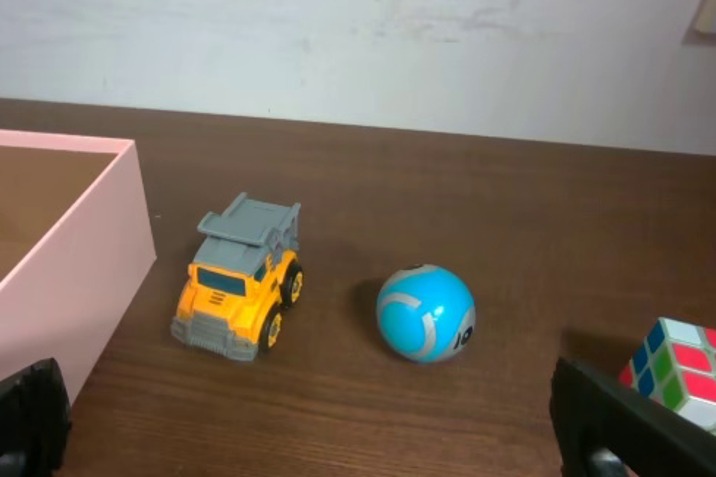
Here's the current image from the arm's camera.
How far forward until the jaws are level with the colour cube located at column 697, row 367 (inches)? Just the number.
4.4
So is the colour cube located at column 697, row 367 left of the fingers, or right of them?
right
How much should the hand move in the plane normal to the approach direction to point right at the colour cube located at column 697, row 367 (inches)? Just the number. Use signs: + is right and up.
7.9, -3.8
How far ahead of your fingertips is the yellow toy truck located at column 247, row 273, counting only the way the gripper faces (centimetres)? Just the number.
16.3
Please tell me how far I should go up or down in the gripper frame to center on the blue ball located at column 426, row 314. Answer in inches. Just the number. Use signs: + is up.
-3.8
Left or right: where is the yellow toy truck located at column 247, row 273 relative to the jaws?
left
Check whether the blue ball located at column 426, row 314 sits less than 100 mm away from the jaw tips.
no
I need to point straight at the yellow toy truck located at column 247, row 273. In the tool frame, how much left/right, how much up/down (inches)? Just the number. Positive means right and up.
-1.2, -3.0
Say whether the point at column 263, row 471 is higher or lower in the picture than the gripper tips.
lower
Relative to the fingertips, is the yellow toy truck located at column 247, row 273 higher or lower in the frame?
higher
